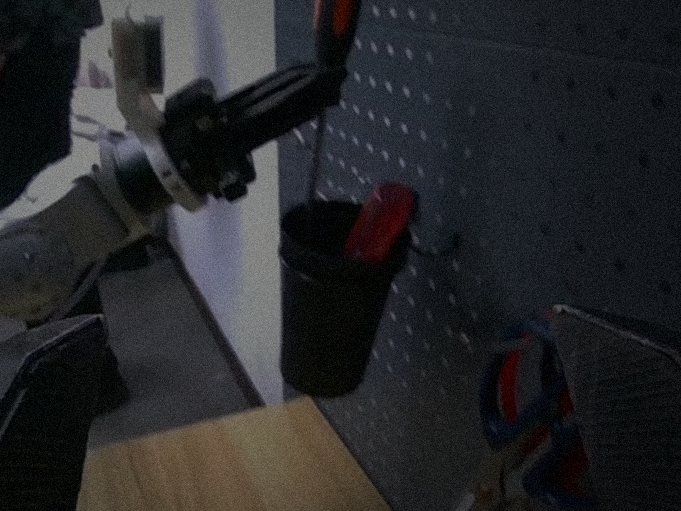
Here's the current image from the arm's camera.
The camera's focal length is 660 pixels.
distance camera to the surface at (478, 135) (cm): 38.5
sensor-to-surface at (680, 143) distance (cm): 27.5
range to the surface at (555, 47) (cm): 32.2
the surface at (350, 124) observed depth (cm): 52.9
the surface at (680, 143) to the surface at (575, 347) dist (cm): 20.5
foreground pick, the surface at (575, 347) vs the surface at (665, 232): surface at (575, 347)
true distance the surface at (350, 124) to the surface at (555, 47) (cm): 22.7
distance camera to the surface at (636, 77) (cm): 28.7
